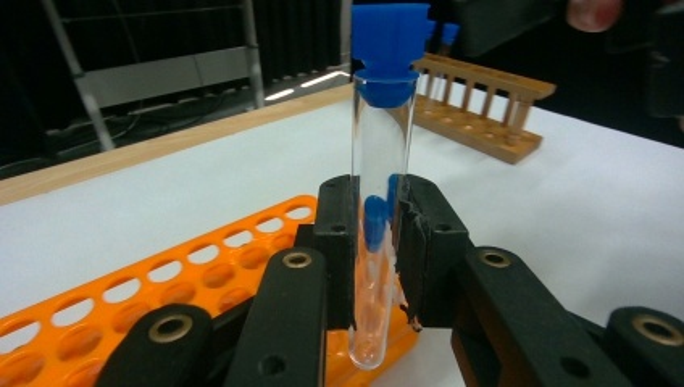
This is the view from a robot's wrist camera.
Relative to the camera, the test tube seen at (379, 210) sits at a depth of 7.8 cm.
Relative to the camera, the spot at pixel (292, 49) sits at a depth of 242.1 cm.
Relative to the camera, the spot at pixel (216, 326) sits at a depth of 6.7 cm.
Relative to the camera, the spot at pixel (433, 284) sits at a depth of 7.6 cm.
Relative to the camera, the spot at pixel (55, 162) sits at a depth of 156.6 cm.
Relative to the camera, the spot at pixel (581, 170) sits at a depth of 39.0 cm.
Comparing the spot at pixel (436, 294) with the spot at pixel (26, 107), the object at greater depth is the spot at pixel (26, 107).
